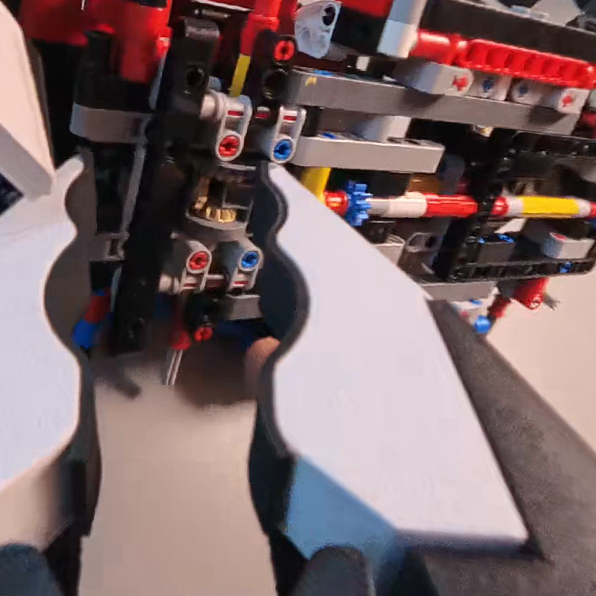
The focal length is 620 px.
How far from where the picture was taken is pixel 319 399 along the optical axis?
8.1cm

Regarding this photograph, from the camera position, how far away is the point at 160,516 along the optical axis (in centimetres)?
19.1

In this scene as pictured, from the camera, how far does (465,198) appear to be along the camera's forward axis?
0.622 ft

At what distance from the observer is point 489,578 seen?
67 millimetres

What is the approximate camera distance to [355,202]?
166 mm

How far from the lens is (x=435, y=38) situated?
0.145 metres

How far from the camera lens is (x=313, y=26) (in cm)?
13.0

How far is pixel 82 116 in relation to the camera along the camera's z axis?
0.388ft

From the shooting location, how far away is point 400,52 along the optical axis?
136mm
